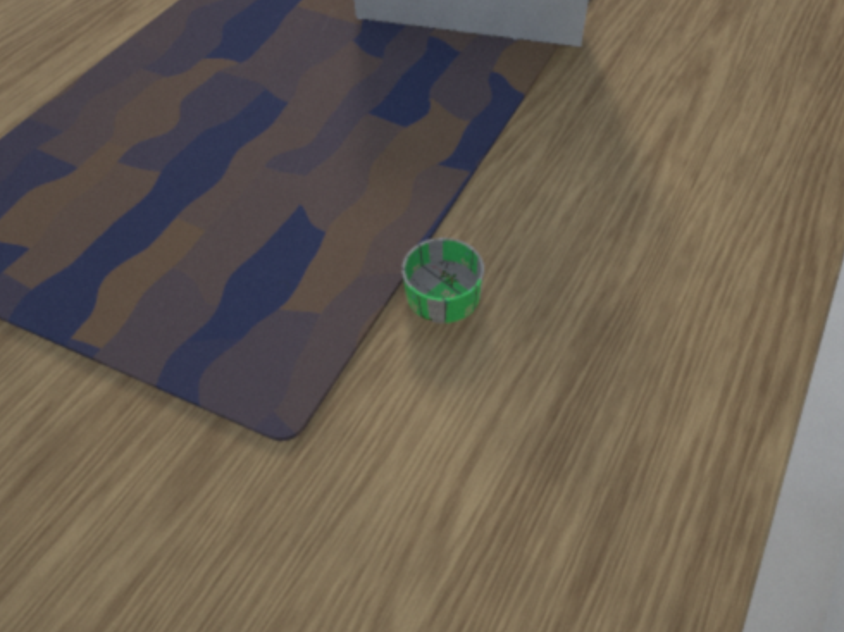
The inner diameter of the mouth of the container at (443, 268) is 1.2 inches.
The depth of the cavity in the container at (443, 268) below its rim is 0.5 inches.
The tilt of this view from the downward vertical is 37 deg.
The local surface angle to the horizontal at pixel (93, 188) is 0 deg.
